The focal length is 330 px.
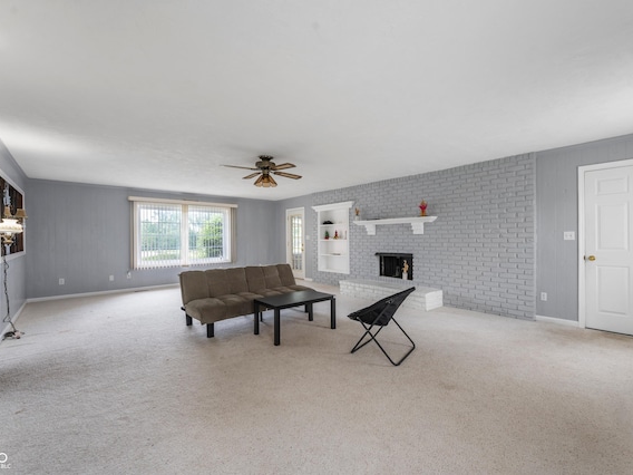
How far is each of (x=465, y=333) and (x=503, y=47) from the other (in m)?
3.14

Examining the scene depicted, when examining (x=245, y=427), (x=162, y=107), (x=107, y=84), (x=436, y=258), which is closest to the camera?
(x=245, y=427)

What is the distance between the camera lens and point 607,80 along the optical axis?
2.41 meters

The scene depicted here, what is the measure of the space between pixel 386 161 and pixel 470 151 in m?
1.22

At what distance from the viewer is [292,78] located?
245cm

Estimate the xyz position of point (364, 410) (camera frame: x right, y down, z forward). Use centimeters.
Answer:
(34, 120, 224)

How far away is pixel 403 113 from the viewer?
3106mm

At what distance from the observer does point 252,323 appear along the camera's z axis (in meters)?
4.49

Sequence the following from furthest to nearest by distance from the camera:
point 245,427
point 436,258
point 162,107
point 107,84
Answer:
1. point 436,258
2. point 162,107
3. point 107,84
4. point 245,427

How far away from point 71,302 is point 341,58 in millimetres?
6659

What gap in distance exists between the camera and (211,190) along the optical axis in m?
7.82

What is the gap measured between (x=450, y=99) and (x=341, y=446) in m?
2.78

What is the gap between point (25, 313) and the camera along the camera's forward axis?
17.5ft

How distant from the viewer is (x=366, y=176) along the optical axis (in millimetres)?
6266

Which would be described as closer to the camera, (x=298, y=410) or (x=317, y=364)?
(x=298, y=410)

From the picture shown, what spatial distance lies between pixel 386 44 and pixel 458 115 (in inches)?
59.5

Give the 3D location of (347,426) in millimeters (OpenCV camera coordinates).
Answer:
(200, 1206, 2069)

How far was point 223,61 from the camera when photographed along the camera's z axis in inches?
87.7

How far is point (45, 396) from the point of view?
260cm

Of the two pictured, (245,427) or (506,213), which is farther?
(506,213)

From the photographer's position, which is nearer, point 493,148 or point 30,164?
point 493,148

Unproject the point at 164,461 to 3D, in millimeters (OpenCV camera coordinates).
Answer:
(-818, 1209, 1800)

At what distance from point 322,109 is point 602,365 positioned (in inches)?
140
